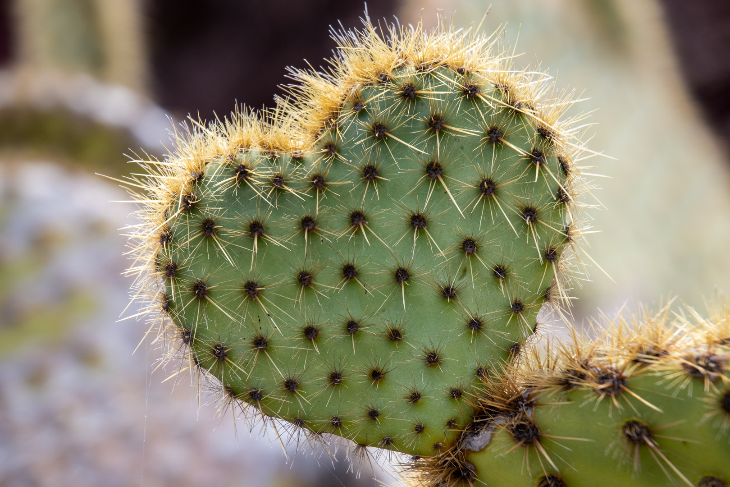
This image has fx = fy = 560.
i need the depth for the spiny cactus segment seen at (368, 238)

287 millimetres or so.

For my lab report, what is the width of the spiny cactus segment seen at (368, 238)?

Looks like 240 millimetres.

